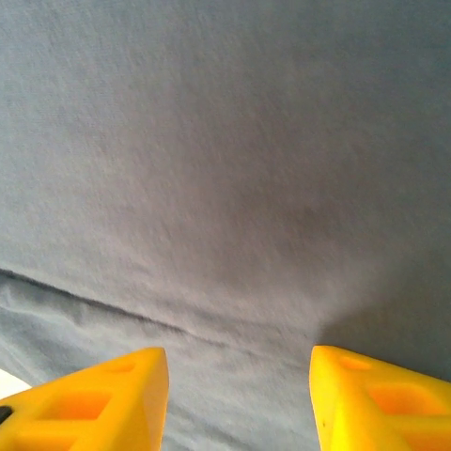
Please say distance from gripper finger tip until the fabric at pixel column 232, row 183. In millimeters, please. Digits only.
46
